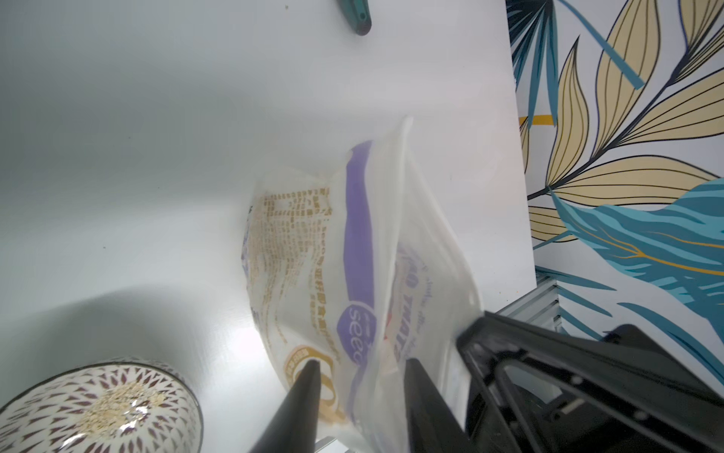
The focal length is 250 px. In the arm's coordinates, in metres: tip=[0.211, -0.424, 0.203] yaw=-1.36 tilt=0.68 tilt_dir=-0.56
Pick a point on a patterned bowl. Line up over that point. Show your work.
Patterned bowl: pixel (106, 408)
Going straight down, the gripper lands at: (270, 278)
Error right in the picture ≈ -0.121 m
Error up in the picture ≈ -0.077 m
Picture right, in the arm's axes = (cos(yaw), sin(yaw)) = (cos(-1.36), sin(-1.36)) = (0.209, -0.978)
Picture up, in the arm's axes = (-sin(yaw), cos(yaw)) = (0.978, 0.209)
Move = error right × picture right + error up × picture up = -0.121 × (0.209, -0.978) + (-0.077) × (0.978, 0.209) = (-0.101, 0.102) m
Target = tip + move = (0.211, -0.424) + (-0.101, 0.102) = (0.110, -0.322) m
Length of the move = √((-0.101)² + 0.102²) = 0.144 m
Lined up before moving (within 0.02 m)? 0.144 ≥ 0.02, so no
